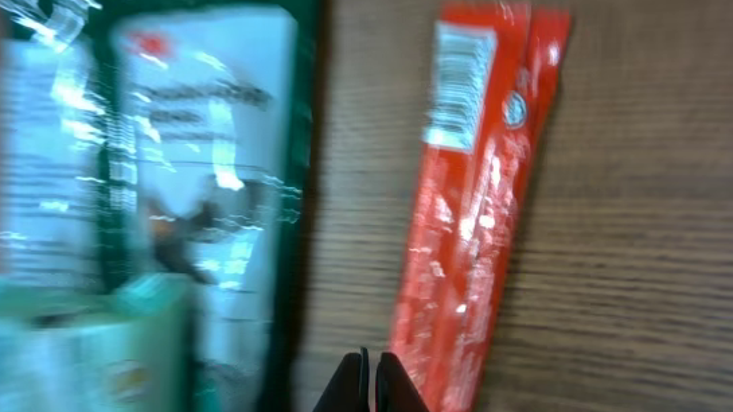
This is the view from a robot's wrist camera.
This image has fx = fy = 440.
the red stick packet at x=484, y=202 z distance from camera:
0.115 m
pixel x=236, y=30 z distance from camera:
0.135 m
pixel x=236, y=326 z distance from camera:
0.135 m
